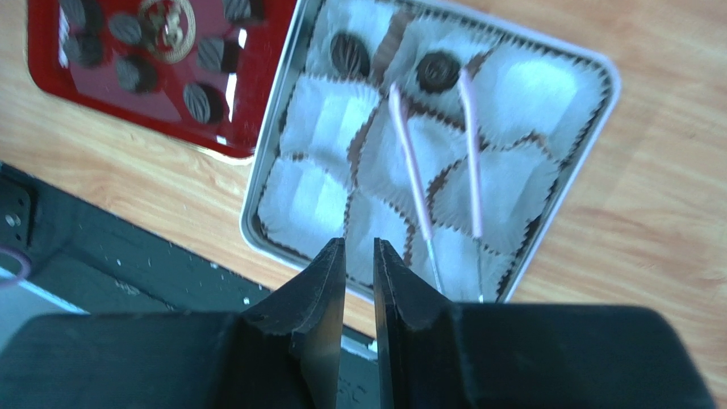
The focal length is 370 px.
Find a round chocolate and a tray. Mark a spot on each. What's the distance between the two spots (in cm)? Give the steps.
Round chocolate: pixel (82, 44), depth ~ 30.0 cm
Tray: pixel (483, 23), depth ~ 20.6 cm
Gap across the image ~ 30.1 cm
Depth gap = 30.0 - 20.6 = 9.4 cm
Straight-line distance = sqrt(gap across the image**2 + depth gap**2) = sqrt(30.1**2 + 9.4**2) = 31.5 cm
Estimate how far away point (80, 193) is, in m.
0.357
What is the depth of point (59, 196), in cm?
36.1
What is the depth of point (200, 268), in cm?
33.9
